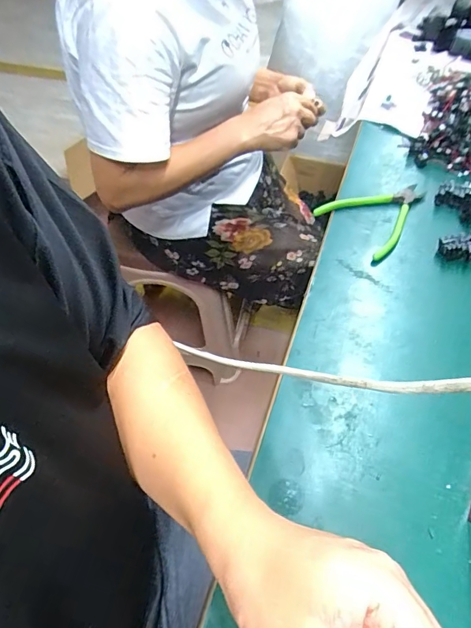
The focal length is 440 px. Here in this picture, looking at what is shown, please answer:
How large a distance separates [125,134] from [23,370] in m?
0.45

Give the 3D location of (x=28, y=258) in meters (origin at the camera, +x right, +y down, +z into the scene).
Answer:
(-0.107, -0.029, 0.230)

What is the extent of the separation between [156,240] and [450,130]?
53.9 cm

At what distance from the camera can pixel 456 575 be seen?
1.067 feet

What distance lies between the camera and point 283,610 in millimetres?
211

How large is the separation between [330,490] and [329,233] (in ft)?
1.05

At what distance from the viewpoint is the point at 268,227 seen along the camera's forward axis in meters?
0.89

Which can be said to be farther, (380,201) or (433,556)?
(380,201)

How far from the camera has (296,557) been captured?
8.73 inches

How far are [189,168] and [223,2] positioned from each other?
0.24 metres

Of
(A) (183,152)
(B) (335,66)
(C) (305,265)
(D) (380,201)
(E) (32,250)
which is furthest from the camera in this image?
(B) (335,66)

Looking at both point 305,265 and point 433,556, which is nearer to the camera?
point 433,556

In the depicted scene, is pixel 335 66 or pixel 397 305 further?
pixel 335 66

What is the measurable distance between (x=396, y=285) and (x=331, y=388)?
0.507 ft

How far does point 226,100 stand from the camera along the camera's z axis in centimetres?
70.4

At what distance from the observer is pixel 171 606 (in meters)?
0.44

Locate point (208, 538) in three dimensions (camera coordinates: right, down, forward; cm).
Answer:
(-1.6, 12.9, 25.5)

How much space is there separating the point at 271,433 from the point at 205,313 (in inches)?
26.04

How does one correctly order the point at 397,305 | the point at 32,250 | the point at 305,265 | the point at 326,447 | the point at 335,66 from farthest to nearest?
1. the point at 335,66
2. the point at 305,265
3. the point at 397,305
4. the point at 326,447
5. the point at 32,250

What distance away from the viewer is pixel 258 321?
121.7cm

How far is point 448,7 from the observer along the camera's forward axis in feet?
2.77

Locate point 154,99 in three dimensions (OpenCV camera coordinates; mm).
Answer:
(-105, -280, 580)

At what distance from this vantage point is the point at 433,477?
37.1cm
